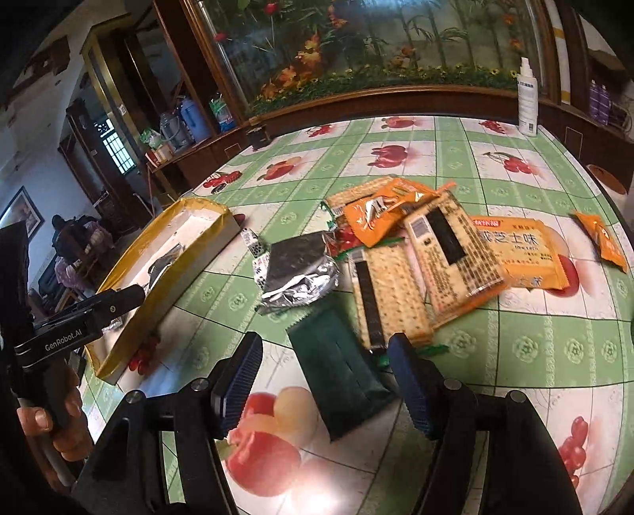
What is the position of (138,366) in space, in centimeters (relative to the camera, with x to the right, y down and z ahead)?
(-21.9, 11.1, 21.2)

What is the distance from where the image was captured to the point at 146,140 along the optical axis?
4.556 feet

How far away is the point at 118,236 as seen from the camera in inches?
123.45

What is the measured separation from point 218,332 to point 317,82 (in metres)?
1.327

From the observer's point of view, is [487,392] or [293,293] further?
[293,293]

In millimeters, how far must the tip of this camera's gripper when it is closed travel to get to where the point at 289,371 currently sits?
59

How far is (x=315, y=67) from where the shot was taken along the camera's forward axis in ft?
3.037

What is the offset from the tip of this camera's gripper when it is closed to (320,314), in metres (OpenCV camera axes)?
(-0.003, -0.006, 0.048)

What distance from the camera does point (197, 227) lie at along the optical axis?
1.213 ft

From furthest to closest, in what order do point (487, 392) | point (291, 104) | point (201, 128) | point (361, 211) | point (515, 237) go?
1. point (201, 128)
2. point (291, 104)
3. point (361, 211)
4. point (515, 237)
5. point (487, 392)

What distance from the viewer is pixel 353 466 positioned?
11.2 centimetres

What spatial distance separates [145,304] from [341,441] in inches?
9.81

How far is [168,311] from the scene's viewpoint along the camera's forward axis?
258 mm

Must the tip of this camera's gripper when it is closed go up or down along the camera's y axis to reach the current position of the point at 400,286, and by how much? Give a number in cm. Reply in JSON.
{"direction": "up", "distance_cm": 2.7}

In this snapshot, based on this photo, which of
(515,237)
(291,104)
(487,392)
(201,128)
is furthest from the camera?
(201,128)

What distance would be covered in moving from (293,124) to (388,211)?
4.170ft

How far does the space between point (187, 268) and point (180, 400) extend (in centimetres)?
23.9

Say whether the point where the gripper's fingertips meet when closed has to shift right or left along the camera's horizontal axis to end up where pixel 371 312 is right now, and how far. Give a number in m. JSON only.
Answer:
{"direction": "right", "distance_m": 0.031}

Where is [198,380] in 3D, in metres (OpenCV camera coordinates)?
(-0.046, 0.040, 0.075)

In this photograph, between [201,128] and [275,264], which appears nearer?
[275,264]

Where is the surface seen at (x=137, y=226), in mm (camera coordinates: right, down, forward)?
(-2906, -729, 2946)

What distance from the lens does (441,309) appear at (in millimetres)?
145

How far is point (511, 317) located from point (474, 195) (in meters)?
0.160

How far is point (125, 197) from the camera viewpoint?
8.744 feet

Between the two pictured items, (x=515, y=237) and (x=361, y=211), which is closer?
(x=515, y=237)

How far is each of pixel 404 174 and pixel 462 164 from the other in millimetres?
92

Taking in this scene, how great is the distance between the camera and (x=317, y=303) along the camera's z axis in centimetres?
19.3
